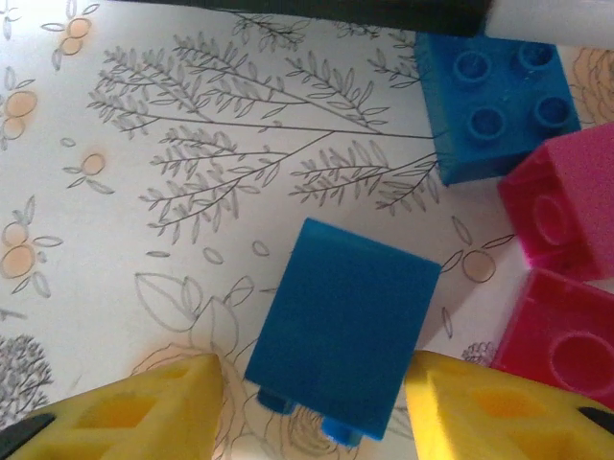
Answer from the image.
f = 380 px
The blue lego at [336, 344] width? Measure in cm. 3.1 cm
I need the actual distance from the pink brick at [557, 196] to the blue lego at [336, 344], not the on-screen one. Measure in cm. 6.0 cm
